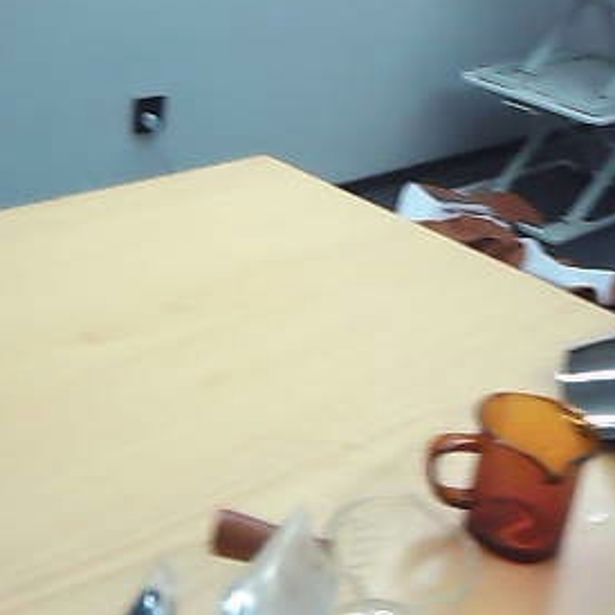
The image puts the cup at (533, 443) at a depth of 477 millimetres.
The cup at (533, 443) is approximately 66 millimetres in width.
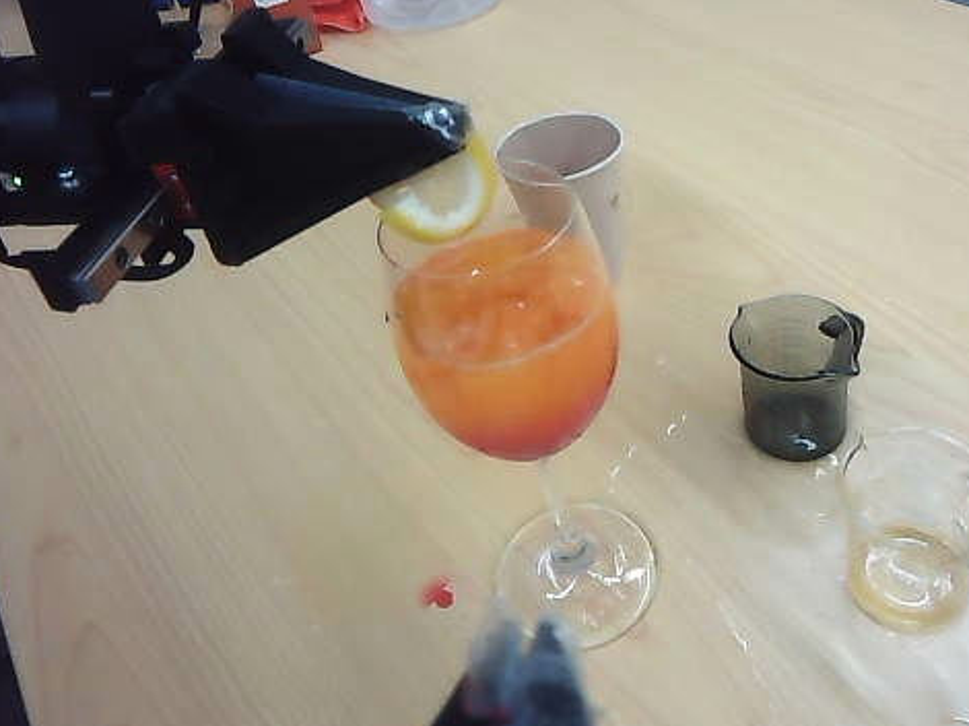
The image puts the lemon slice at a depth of 318 millimetres.
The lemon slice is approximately 24 millimetres in width.
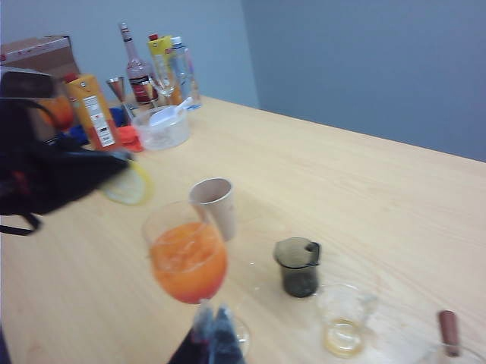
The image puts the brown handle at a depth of 362 millimetres.
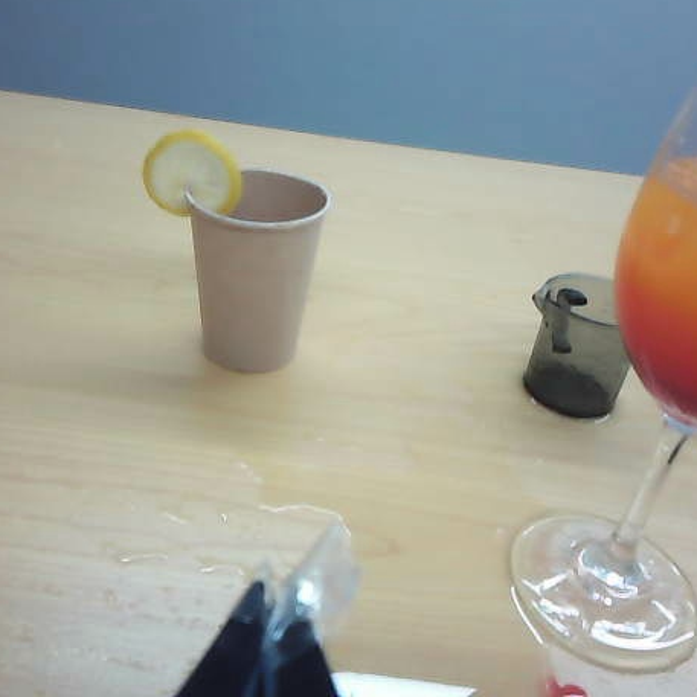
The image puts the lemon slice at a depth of 342 millimetres.
